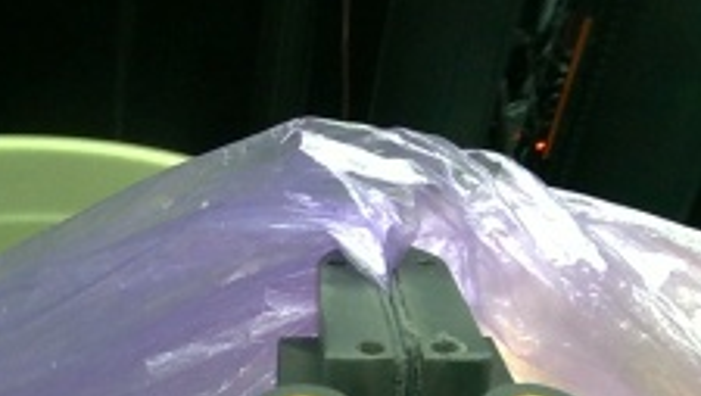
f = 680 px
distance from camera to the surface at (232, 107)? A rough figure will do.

It's about 170 cm away.

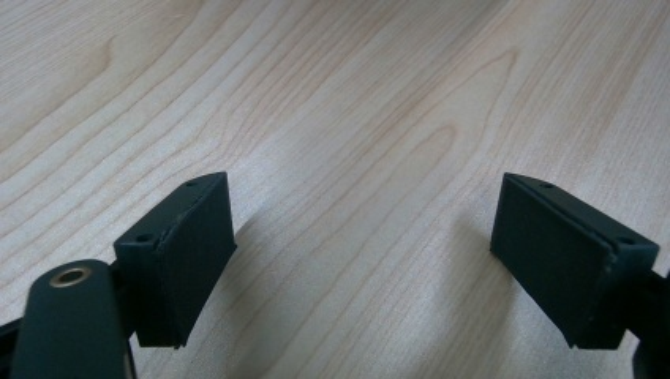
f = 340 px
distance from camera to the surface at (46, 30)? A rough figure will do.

It's about 14 cm away.

